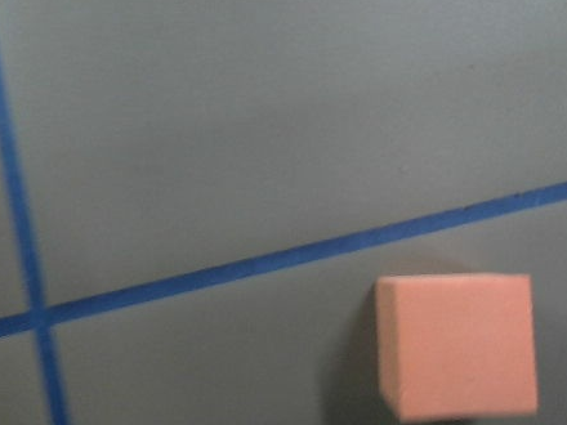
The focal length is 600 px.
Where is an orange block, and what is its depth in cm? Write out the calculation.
Position in the image: (456, 354)
Edges: (453, 274), (459, 418)
Span in pixels = √((459 − 453)² + (418 − 274)²) = 144 px
Actual span ≈ 6.3 cm
Distance from the camera = focal length × actual span / span in pixels = 600 × 6.3 / 144 = 26.2 cm
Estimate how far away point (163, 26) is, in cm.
33.2
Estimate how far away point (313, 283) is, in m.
0.325
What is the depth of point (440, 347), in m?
0.267
